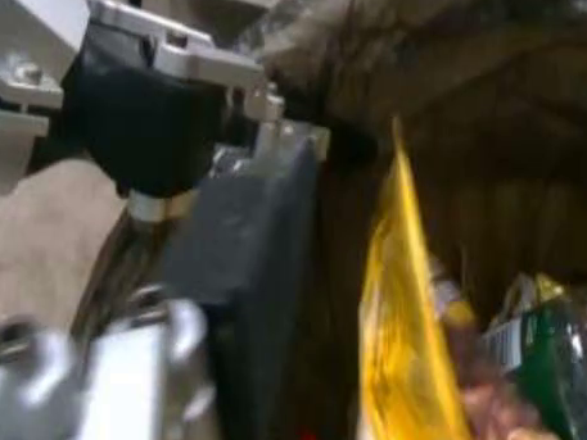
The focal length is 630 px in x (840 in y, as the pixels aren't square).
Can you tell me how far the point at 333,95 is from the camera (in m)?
0.240

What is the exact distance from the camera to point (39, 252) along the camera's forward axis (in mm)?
734

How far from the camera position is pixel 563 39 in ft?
0.671

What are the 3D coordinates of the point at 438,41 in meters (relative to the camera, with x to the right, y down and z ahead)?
(0.053, -0.049, 0.221)

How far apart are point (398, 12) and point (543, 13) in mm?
52

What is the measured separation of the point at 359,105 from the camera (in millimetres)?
242

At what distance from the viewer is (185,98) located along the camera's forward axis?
0.203 m

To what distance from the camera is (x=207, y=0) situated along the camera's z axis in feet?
2.367

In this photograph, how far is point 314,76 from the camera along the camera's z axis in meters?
0.236

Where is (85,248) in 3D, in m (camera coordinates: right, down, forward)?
(-0.219, 0.021, 0.736)

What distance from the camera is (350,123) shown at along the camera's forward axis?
24.7 cm

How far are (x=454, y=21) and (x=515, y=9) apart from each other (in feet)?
0.073

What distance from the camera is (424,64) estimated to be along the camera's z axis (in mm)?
228

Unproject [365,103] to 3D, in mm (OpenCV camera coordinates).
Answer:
(28, -34, 241)
